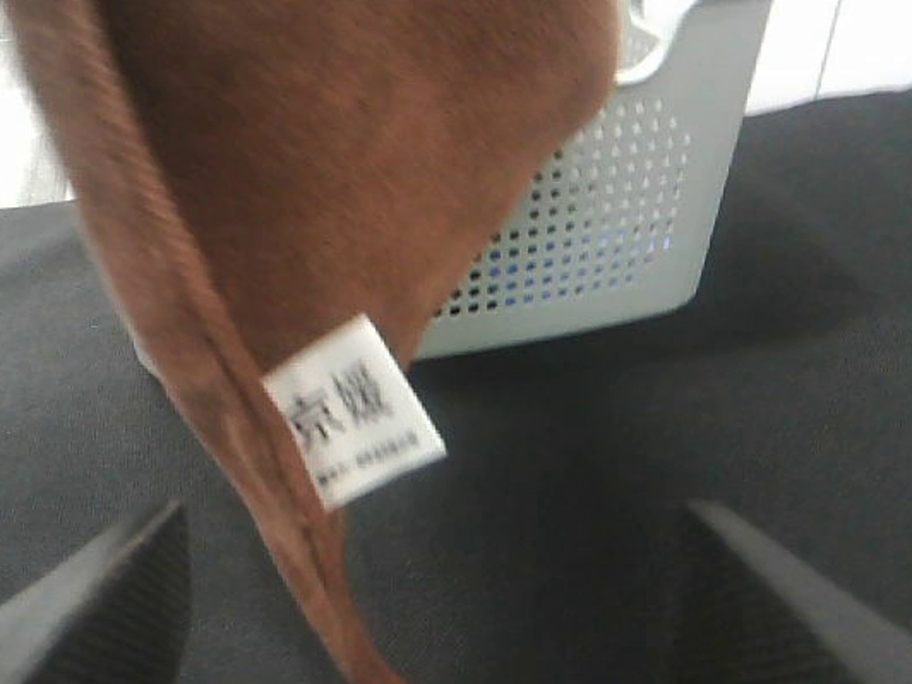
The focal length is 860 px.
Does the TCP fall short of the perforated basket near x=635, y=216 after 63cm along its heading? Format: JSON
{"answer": false}
